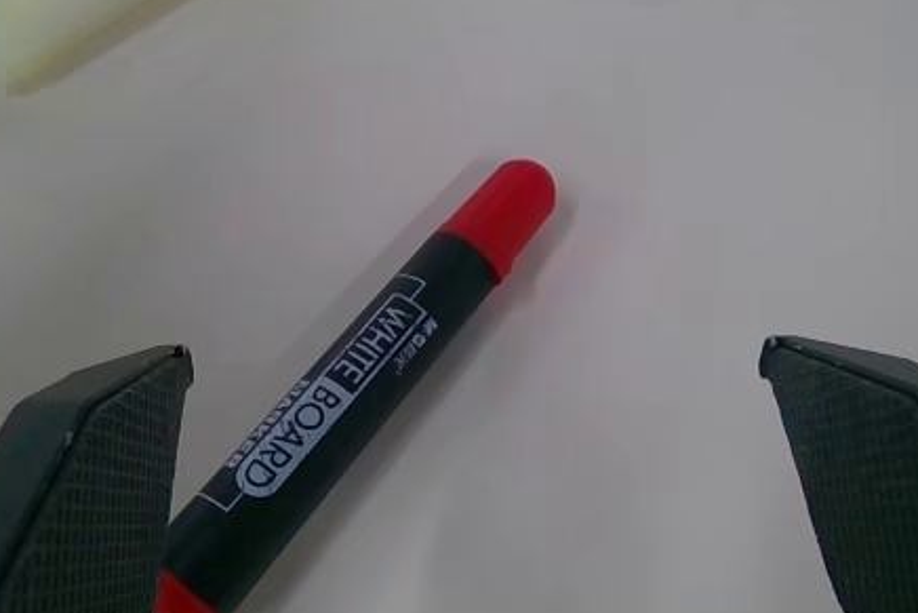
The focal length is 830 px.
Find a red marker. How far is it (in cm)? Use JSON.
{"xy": [230, 534], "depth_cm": 14.7}
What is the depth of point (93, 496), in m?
0.07
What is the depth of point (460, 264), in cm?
18.2
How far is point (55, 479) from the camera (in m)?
0.07
